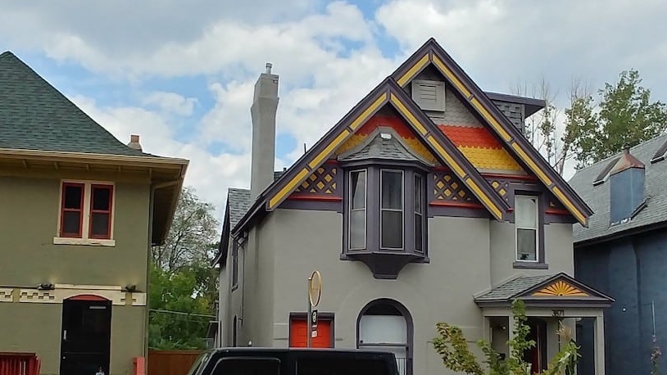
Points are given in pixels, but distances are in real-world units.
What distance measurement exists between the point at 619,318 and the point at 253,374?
54.8 feet

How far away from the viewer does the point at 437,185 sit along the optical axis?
2087 centimetres

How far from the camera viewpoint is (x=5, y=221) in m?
18.9

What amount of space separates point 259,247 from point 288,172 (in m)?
2.98

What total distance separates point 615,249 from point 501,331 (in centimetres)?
511

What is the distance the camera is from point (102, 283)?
19.0m

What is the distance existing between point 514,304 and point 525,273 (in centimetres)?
464

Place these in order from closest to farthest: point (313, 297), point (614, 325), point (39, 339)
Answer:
point (313, 297) < point (39, 339) < point (614, 325)

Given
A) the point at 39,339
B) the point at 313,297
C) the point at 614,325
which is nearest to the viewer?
the point at 313,297

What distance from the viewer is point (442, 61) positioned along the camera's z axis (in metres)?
22.1

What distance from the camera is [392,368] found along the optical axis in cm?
954

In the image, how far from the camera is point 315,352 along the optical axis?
938 cm

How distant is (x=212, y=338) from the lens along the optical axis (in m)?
39.6

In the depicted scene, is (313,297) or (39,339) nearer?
(313,297)

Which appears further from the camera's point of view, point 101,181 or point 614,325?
point 614,325

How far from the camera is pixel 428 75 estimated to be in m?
22.2

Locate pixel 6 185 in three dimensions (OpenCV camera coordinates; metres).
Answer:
(-6.64, -0.04, 19.02)

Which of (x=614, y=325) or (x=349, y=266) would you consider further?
(x=614, y=325)

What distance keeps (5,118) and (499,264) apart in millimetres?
11308

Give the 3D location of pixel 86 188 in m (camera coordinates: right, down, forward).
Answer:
(-5.11, 0.03, 19.32)

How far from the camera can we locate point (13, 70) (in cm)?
2148

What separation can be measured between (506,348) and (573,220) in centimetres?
359

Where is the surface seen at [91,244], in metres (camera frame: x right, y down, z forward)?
(-4.96, 1.17, 19.07)
